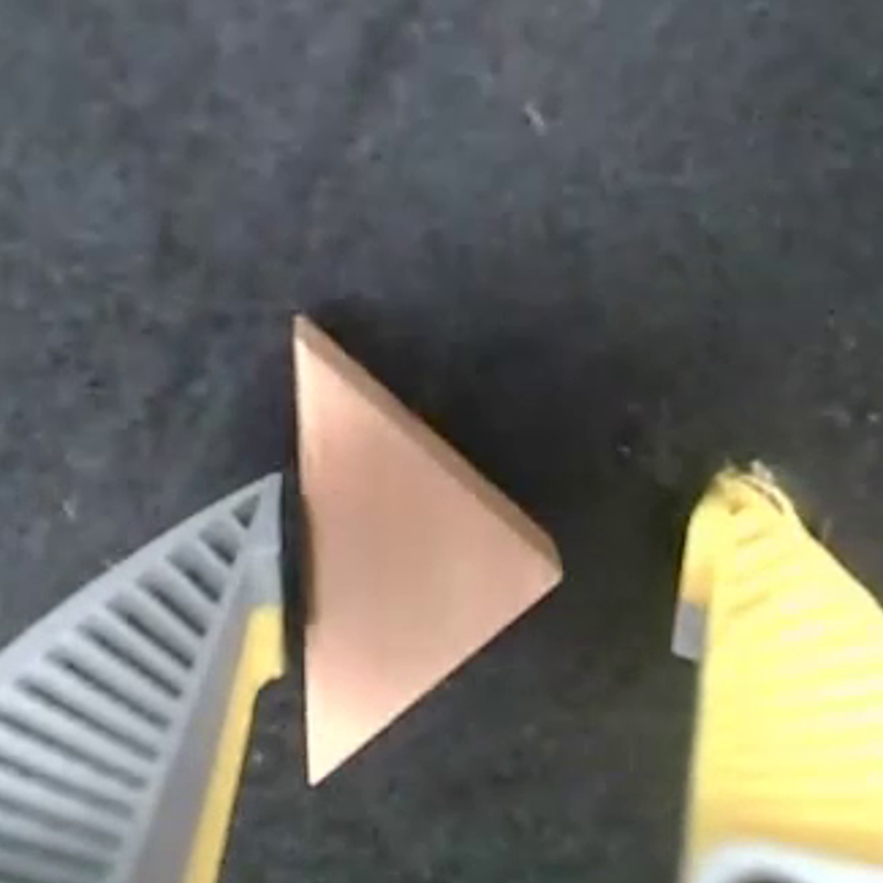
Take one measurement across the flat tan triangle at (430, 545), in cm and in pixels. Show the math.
Real size ≈ 2.3 cm
Endpoints: (304, 550), (551, 541)
Size in pixels = √((551 − 304)² + (550 − 541)²) = 247 px
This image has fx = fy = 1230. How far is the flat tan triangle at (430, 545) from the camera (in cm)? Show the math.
Depth = focal length × real size ÷ size in pixels = 1230 × 2.3 ÷ 247 = 11.5 cm
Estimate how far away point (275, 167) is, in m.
0.11
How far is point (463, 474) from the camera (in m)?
0.11
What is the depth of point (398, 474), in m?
0.11
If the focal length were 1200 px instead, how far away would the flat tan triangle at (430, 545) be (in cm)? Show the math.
Depth = focal length × real size ÷ size in pixels = 1200 × 2.3 ÷ 247 = 11.2 cm
